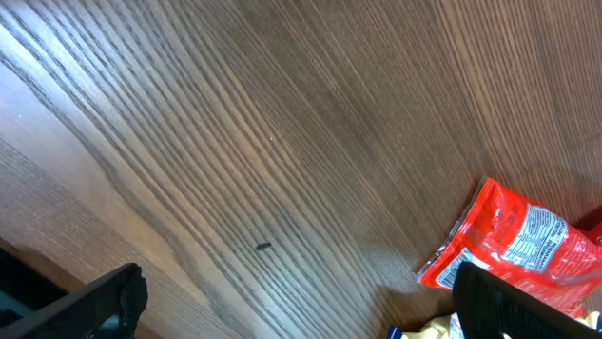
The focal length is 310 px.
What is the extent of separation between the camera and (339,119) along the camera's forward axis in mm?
207

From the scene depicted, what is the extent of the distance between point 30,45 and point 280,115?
5.92 inches

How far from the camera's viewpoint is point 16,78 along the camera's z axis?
0.186m

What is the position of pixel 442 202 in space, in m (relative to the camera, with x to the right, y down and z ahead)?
(0.111, 0.026, 0.240)

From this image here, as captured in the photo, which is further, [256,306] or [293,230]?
[256,306]

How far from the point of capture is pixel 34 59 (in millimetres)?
181

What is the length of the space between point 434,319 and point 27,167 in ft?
1.197

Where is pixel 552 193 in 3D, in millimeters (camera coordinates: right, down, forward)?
(199, 19, 242)

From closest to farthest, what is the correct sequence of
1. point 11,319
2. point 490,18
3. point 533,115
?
point 490,18
point 533,115
point 11,319

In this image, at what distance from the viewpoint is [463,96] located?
20.5 centimetres

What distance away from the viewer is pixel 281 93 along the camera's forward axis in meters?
0.197

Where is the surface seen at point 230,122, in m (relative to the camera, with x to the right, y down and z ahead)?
(-0.046, -0.031, 0.204)

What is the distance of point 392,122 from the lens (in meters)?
0.210

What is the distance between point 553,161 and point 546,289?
0.395ft

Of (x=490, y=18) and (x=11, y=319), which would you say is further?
(x=11, y=319)

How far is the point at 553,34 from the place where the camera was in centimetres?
19.0

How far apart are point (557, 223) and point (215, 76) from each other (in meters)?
0.273

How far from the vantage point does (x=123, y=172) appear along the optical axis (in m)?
0.216

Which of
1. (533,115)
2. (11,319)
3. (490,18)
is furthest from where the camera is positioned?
(11,319)

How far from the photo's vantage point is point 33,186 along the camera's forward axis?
21.7cm

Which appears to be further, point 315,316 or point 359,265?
point 315,316

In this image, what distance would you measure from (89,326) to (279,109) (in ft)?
0.507

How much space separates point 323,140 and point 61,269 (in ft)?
0.783
